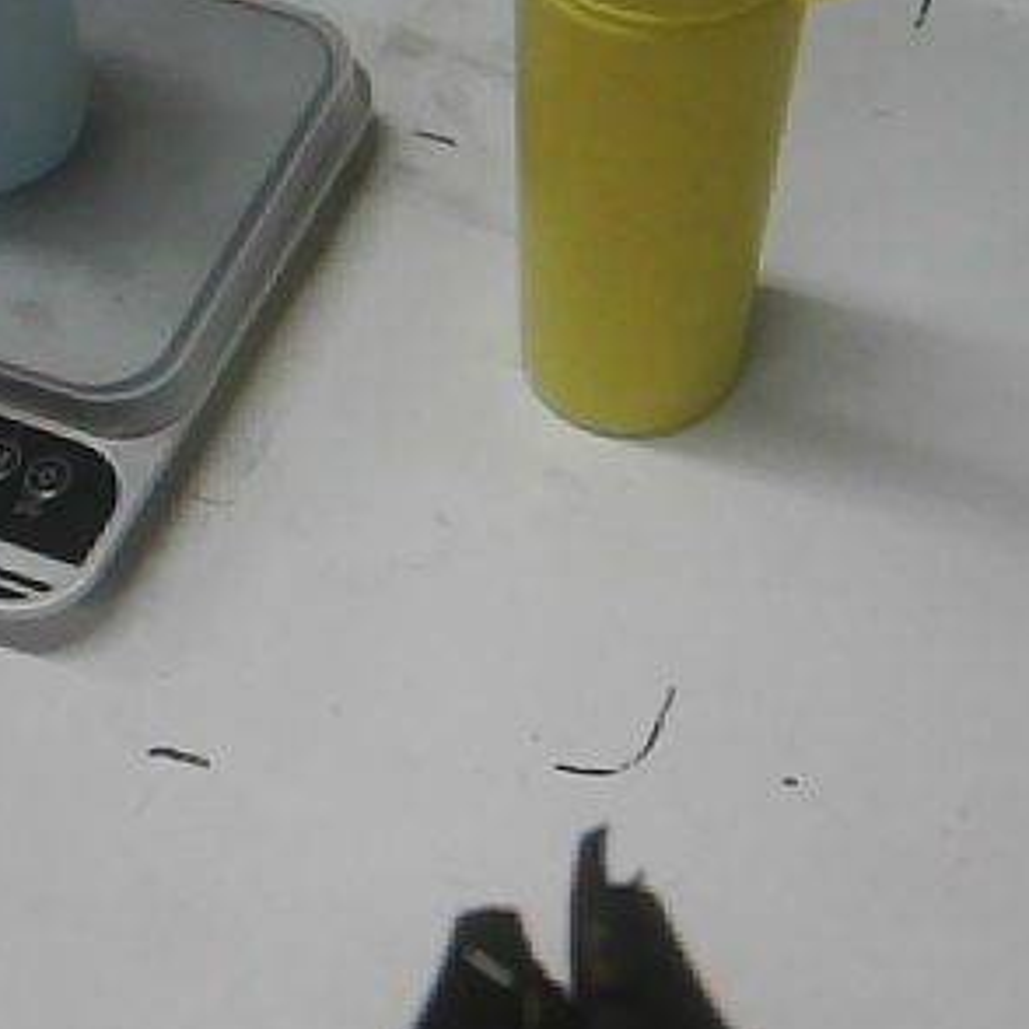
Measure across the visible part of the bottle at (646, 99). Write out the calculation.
Real size: about 5.8 cm
Endpoints: (519, 99), (785, 99)
Apparent size = 785 - 519 = 266 px
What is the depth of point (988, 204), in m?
0.511
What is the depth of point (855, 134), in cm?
52.5
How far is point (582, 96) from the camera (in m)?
0.363
